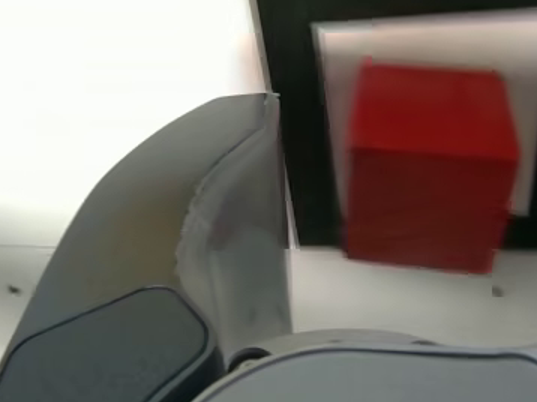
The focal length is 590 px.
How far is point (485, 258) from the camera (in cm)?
15.5
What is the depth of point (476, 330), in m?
0.231
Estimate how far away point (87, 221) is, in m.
0.088
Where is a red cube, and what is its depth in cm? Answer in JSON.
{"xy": [434, 149], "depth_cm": 13.8}
